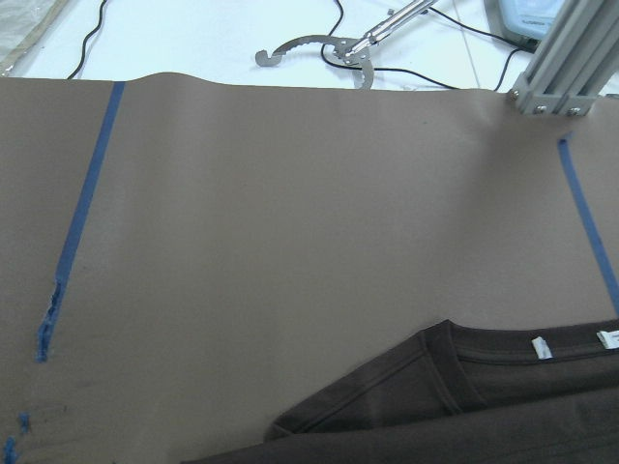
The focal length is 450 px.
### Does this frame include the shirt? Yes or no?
yes

